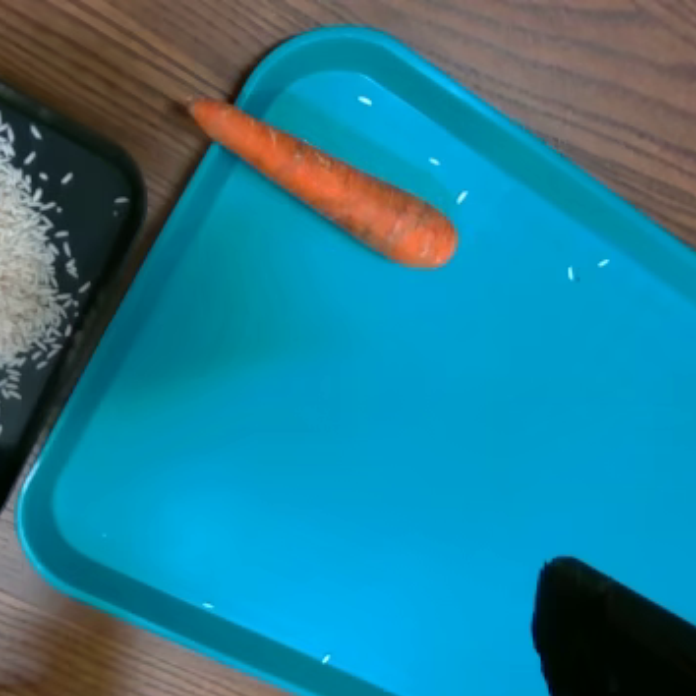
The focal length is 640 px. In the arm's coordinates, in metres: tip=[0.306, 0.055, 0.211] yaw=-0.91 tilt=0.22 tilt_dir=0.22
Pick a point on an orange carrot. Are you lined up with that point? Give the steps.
Orange carrot: at (386, 217)
Going straight down, the gripper lands at: (214, 312)
Offset right in the image ≈ 0.072 m
Offset up in the image ≈ 0.045 m
Image right, in the arm's axes = (cos(yaw), sin(yaw)) = (cos(-0.91), sin(-0.91)) = (0.614, -0.790)
Image up, in the arm's axes = (-sin(yaw), cos(yaw)) = (0.790, 0.614)
Move = offset right * image right + offset up * image up = 0.072 * (0.614, -0.790) + 0.045 * (0.790, 0.614) = (0.080, -0.029) m
New position = tip + move = (0.306, 0.055) + (0.080, -0.029) = (0.386, 0.026) m
Distance to move = sqrt(0.080^2 + (-0.029)^2) = 0.085 m
Lined up (within 0.02 m)? 0.085 >= 0.02, so no
